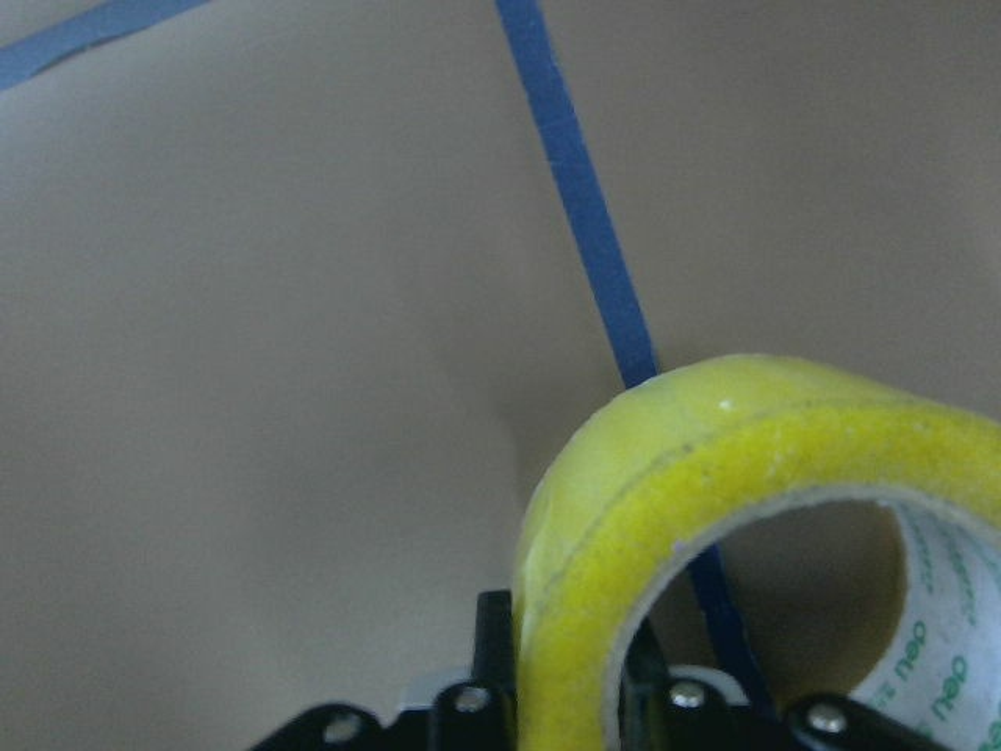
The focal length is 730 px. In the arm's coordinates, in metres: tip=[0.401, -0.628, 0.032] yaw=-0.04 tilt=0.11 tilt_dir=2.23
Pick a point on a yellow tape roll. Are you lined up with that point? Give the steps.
Yellow tape roll: pixel (728, 441)
Where the gripper would land: (557, 637)
Gap right in the picture ~ 0.029 m
Gap up in the picture ~ 0.047 m
Picture right, in the arm's axes = (cos(yaw), sin(yaw)) = (cos(-0.04), sin(-0.04)) = (0.999, -0.040)
Picture up, in the arm's axes = (-sin(yaw), cos(yaw)) = (0.040, 0.999)
Move = gap right * picture right + gap up * picture up = 0.029 * (0.999, -0.040) + 0.047 * (0.040, 0.999) = (0.031, 0.046) m
Goal = tip + move = (0.401, -0.628) + (0.031, 0.046) = (0.432, -0.582) m
Length of the move = sqrt(0.031**2 + 0.046**2) = 0.055 m
Lined up (within 0.02 m)? 0.055 >= 0.02, so no
